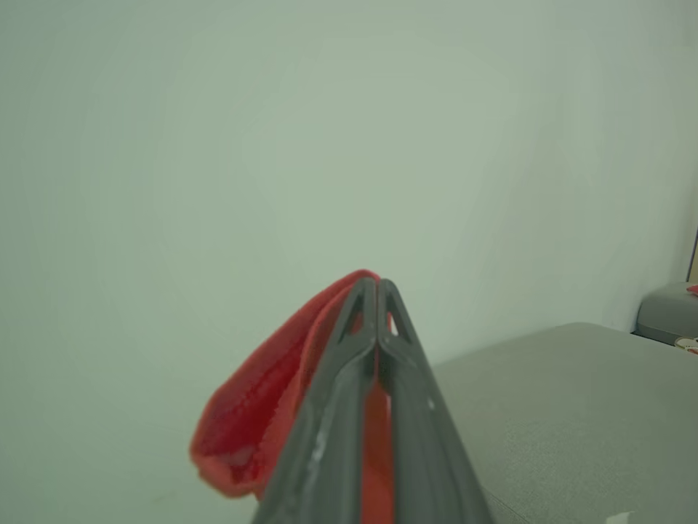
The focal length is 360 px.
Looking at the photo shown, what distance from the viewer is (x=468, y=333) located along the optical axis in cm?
97.3

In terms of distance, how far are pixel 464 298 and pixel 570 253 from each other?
1.962ft

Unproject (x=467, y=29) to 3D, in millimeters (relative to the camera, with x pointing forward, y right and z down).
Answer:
(764, 257, -506)

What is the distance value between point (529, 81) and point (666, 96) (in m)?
1.20

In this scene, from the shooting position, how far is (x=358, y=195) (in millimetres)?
683

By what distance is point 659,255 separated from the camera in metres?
1.93

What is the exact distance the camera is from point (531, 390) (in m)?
0.69

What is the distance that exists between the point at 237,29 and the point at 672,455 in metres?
0.95

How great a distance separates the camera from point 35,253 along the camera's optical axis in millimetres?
433

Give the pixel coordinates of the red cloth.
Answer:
(253,429)

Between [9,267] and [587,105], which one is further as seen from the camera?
[587,105]

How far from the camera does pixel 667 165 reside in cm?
170.7

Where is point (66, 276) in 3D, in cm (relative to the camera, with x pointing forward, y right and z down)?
(45.4, -35.5, 1.9)

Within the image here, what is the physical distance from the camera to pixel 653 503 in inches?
17.14

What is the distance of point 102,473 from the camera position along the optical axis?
514 mm

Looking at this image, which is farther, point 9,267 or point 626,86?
point 626,86

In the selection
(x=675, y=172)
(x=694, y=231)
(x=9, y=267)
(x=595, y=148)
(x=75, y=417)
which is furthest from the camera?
(x=694, y=231)

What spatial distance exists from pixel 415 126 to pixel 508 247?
0.48 m
